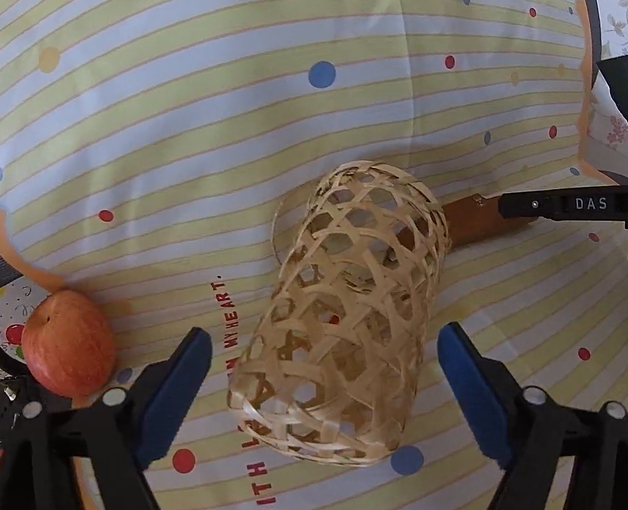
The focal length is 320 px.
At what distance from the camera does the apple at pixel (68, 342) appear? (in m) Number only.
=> 0.156
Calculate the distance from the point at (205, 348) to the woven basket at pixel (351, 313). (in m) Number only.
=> 0.052
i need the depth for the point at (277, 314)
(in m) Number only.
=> 0.114
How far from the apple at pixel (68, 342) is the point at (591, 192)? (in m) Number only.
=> 0.326
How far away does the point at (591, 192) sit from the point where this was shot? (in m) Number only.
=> 0.129
